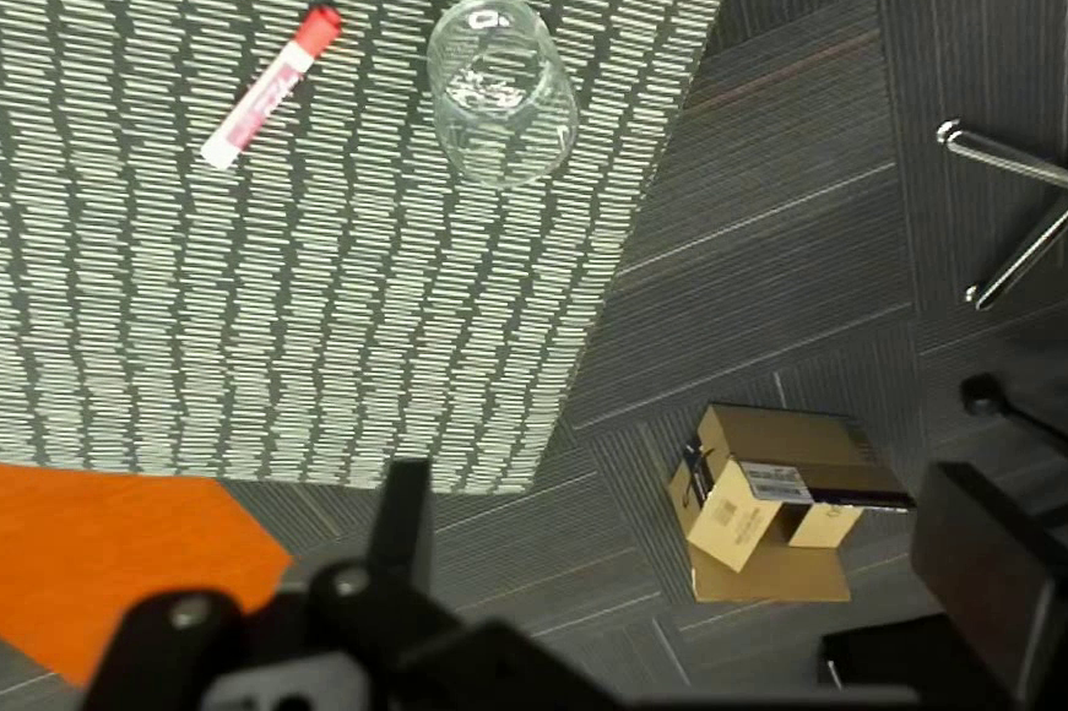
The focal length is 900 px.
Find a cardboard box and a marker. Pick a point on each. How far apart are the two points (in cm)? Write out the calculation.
Cardboard box: pixel (741, 516), depth ≈ 153.8 cm
Marker: pixel (269, 93), depth ≈ 53.6 cm
Offset across the image ≈ 67.3 cm
Depth offset = 153.8 − 53.6 = 100.2 cm
Distance = √(offset across the image² + depth offset²) = √(67.3² + 100.2²) = 120.7 cm
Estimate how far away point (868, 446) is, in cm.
165.8
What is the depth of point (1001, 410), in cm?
165.0
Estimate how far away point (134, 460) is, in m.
0.728
